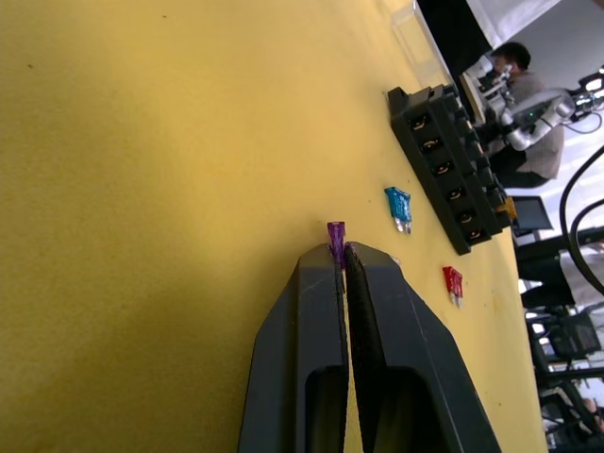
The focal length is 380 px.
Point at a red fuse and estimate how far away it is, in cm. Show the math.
Pixel: (451, 276)
Opposite edges: (451, 266), (460, 307)
Size in the image = √((460 − 451)² + (307 − 266)²) = 42 px
Real size ≈ 2.2 cm
Distance from the camera = focal length × real size / size in the image = 380 × 2.2 / 42 = 19.9 cm
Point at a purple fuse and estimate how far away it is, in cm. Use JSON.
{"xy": [336, 228], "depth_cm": 10.5}
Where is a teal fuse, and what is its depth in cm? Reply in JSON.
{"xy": [399, 200], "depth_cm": 16.4}
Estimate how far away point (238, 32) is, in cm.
12.0
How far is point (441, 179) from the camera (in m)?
0.209
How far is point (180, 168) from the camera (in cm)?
8.4
